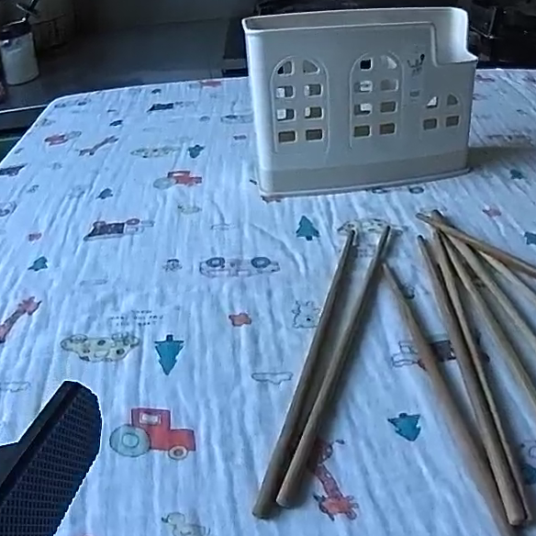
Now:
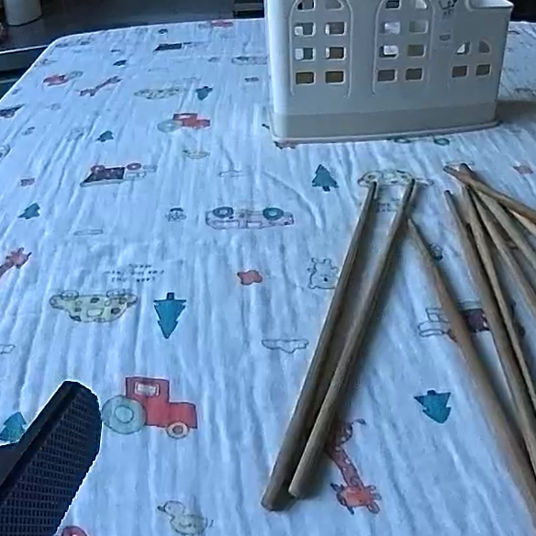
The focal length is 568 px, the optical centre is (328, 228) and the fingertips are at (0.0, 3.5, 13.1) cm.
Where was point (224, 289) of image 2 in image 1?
[217, 330]
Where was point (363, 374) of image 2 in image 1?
[342, 400]
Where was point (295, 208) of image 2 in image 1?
[281, 257]
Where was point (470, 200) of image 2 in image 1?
[440, 243]
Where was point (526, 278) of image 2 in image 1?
[491, 311]
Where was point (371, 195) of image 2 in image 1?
[349, 243]
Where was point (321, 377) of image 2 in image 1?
[304, 404]
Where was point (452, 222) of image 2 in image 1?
[424, 264]
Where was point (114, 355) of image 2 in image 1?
[120, 390]
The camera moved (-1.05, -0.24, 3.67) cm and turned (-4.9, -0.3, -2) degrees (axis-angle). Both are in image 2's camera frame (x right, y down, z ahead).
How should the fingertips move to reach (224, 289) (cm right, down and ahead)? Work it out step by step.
In image 1: (217, 330)
Lens distortion: too large to triangulate
Depth by eye ≈ 31.1 cm
Right of the camera = (x - centre x) * depth / focal length = (224 - 328) * 31.1 / 568 = -5.7 cm
Down from the camera = (y - centre y) * depth / focal length = (289 - 228) * 31.1 / 568 = 3.3 cm
From the fingertips = (right, down, depth) - fingertips = (-5.7, 3.3, 31.1) - (0.0, 3.5, 13.1) = (-5.7, -0.2, 18.0) cm
Between the fingers? no
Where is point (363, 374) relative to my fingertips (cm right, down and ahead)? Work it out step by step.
In image 1: (342, 400)
Lens distortion: too large to triangulate
Depth by eye ≈ 26.5 cm
Right of the camera = (x - centre x) * depth / focal length = (363 - 328) * 26.5 / 568 = 1.6 cm
Down from the camera = (y - centre y) * depth / focal length = (374 - 228) * 26.5 / 568 = 6.8 cm
From the fingertips = (right, down, depth) - fingertips = (1.6, 6.8, 26.5) - (0.0, 3.5, 13.1) = (1.6, 3.3, 13.4) cm
Between the fingers? no
